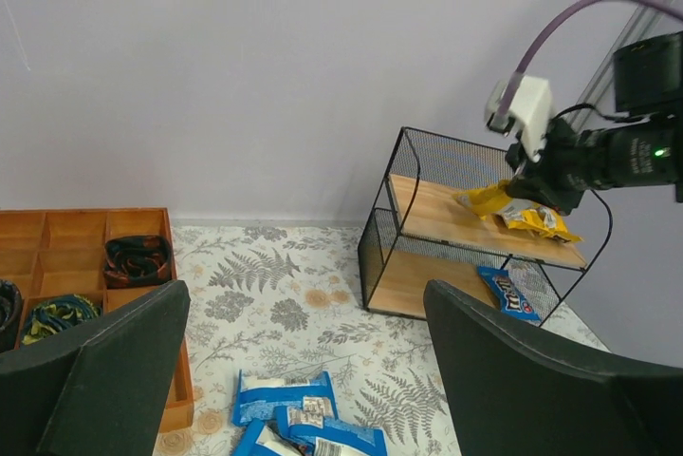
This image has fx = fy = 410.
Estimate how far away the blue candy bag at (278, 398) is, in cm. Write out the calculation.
Physical span ≈ 11.9 cm
Edge pixels: (236, 398), (334, 398)
Span in pixels = 334 - 236 = 98 px
Distance = focal length · physical span / span in pixels = 410 · 11.9 / 98 = 49.8 cm
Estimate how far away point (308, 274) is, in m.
0.687
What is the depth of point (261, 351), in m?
0.549
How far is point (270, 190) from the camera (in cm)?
75.1
